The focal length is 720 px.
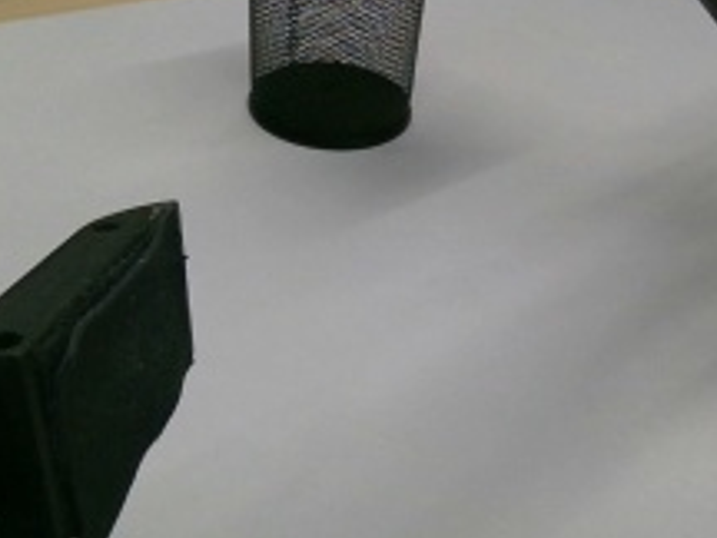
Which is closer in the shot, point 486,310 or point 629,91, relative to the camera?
point 486,310

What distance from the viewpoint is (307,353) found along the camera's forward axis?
0.807 feet

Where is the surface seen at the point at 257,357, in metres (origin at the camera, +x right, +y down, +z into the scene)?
(-0.033, 0.029, 0.244)

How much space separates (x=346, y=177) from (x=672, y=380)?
0.532 ft

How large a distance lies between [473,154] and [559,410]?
15.8 centimetres

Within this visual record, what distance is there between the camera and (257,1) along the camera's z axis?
1.047ft

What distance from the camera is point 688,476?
0.218 meters

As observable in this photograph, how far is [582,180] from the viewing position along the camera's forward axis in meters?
0.343

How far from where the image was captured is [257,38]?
0.330 metres

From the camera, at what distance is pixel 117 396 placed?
0.271ft

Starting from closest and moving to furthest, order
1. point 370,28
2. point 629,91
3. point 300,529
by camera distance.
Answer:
point 300,529, point 370,28, point 629,91

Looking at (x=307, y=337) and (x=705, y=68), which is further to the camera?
(x=705, y=68)

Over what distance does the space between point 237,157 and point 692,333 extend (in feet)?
0.683

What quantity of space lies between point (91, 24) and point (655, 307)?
34.8 centimetres

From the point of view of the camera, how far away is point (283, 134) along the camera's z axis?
346mm

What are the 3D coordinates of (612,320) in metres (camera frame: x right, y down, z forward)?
(0.097, 0.020, 0.269)

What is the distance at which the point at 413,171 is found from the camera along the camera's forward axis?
337 millimetres

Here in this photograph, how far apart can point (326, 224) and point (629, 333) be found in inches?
5.02

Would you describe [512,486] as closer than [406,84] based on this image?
Yes

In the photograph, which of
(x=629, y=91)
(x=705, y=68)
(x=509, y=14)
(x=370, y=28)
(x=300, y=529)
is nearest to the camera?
(x=300, y=529)

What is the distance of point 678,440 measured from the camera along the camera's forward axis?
0.228 metres

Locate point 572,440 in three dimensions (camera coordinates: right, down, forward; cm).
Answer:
(6.8, 5.4, 22.6)
